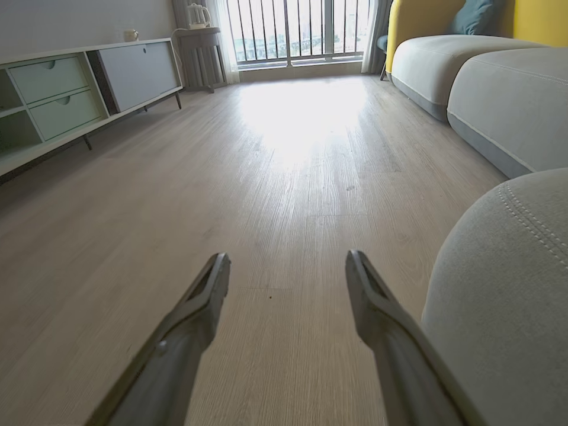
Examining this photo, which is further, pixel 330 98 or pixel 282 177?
pixel 330 98

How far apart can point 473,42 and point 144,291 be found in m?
1.760

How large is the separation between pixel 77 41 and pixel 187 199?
5.185 ft

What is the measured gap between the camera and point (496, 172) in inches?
39.43

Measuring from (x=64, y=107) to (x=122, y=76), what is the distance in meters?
0.465

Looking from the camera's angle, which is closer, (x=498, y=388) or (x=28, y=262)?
(x=498, y=388)

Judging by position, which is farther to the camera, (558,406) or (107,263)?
(107,263)

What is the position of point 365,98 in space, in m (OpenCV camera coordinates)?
(0.593, -0.835, 2.120)

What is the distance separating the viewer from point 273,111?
206.8cm

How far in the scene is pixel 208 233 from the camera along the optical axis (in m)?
0.868

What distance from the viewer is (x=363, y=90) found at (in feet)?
7.802

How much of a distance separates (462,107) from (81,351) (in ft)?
4.775

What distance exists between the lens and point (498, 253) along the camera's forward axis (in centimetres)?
25.4

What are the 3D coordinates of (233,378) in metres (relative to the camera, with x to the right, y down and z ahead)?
(-0.086, 0.282, 0.494)

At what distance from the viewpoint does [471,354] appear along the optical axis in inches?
10.52

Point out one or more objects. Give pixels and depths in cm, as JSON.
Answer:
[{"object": "grey seat", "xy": [557, 284], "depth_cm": 19.7}, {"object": "low cabinet", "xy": [24, 101], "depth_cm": 113.4}]

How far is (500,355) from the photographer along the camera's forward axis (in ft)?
0.744

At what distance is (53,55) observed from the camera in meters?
1.242
